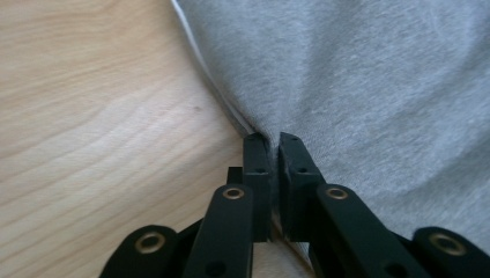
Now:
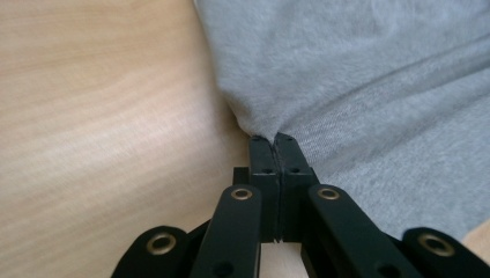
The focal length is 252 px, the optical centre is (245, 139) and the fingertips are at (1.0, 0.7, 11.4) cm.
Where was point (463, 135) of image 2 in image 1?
out of view
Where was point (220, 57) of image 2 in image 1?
[218, 63]
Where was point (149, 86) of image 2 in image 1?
[142, 114]
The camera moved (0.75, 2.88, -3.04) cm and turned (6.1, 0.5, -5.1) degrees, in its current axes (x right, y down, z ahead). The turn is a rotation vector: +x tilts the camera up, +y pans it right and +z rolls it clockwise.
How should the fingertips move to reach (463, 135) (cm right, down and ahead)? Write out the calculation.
In image 1: out of view, so can't triangulate
Depth ~ 17.9 cm
Right of the camera ~ 15.7 cm
Down from the camera ~ -0.3 cm
Offset = (right, down, depth) - fingertips = (15.7, -0.3, 17.9) - (1.0, 0.7, 11.4) = (14.7, -1.0, 6.5) cm
Between the fingers? no
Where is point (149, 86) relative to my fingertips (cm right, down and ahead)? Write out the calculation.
In image 1: (142, 114)
Lens distortion: small
With the camera's turn undone = (142, 114) rotated by (-6.1, -0.5, 5.1) degrees = (142, 132)
Parallax in y = 132 - 86 = 46 px
Pixels from centre = 132 - 139 = -7 px
Depth = (focal length * move down - pixels from centre * move ahead) / parallax = (252 * 2.88 - (-7) * (-3.04)) / 46 = (725.76 - 21.28) / 46 = 704.48 / 46 = 15.3 cm
Right of the camera = (x - centre x) * depth / focal length = (149 - 245) * 15.3 / 252 = -5.8 cm
Down from the camera = (y - centre y) * depth / focal length = (86 - 139) * 15.3 / 252 = -3.2 cm
Offset = (right, down, depth) - fingertips = (-5.8, -3.2, 15.3) - (1.0, 0.7, 11.4) = (-6.8, -3.9, 3.9) cm
Between the fingers? no
